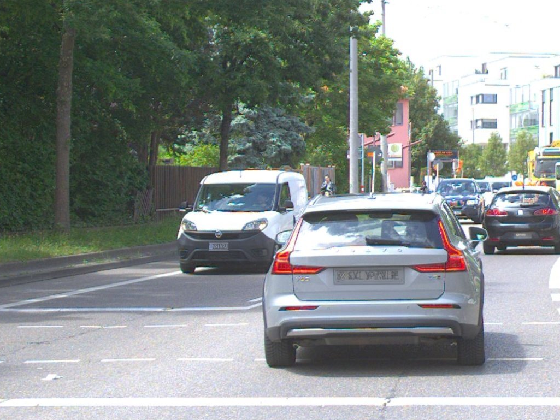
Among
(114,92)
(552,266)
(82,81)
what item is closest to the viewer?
(552,266)

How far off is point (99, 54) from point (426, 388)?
2905 cm

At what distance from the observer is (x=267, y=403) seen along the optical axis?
13312mm

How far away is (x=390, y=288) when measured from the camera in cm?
1485

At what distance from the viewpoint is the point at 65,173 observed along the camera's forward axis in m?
46.8

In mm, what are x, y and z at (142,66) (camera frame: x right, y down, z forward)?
(-3701, -3833, 50495)

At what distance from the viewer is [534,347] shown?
1761cm

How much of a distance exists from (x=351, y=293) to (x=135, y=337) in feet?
17.0

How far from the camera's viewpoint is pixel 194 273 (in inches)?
1279

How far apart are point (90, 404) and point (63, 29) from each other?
29751 millimetres

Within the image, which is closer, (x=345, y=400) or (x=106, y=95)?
(x=345, y=400)

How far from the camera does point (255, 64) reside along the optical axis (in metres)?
50.0

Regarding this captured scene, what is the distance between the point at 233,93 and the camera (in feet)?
163

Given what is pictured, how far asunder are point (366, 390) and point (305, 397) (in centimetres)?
69

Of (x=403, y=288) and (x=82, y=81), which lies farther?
(x=82, y=81)

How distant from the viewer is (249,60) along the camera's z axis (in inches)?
1963

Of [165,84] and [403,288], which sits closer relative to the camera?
[403,288]

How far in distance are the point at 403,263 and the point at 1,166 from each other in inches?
1186

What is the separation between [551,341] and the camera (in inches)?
720

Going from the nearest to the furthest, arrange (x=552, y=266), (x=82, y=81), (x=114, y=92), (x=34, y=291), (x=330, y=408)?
(x=330, y=408) → (x=34, y=291) → (x=552, y=266) → (x=82, y=81) → (x=114, y=92)

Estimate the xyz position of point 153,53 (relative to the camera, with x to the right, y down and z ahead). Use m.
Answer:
(-3.17, -3.90, 47.18)

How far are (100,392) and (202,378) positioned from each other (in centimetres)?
114

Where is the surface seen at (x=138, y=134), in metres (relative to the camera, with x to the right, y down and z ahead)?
(-3.99, -2.12, 52.96)
